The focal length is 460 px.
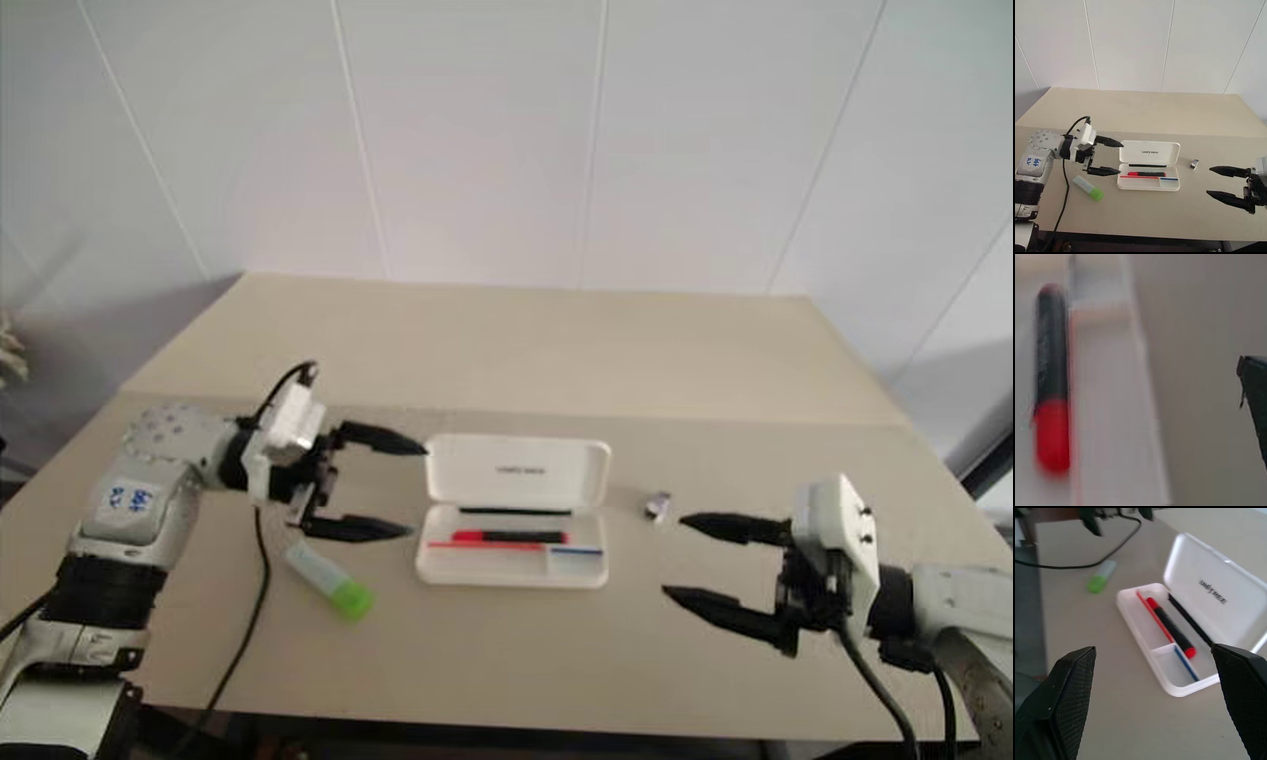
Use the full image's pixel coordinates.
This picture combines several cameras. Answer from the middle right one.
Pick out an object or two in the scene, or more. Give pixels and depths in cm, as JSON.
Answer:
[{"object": "red marker", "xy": [1052, 378], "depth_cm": 22.9}]

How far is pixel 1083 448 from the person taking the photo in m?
0.210

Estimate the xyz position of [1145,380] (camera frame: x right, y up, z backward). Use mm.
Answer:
(2, 0, -236)

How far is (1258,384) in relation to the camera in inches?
3.89

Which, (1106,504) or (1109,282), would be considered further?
(1109,282)

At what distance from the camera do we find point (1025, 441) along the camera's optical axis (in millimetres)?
216

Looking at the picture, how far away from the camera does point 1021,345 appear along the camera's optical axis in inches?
10.11

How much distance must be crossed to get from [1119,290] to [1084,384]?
0.080 meters

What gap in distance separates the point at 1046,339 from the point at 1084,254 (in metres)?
0.097

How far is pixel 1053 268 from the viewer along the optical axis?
1.004 ft

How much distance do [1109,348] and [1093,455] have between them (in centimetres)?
6.8

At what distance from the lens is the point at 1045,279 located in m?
0.299

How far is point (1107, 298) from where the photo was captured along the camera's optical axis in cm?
28.1

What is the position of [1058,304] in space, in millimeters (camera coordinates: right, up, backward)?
(-49, 45, -263)

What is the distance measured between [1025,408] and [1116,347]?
6.1cm

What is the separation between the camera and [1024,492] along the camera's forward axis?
0.196m
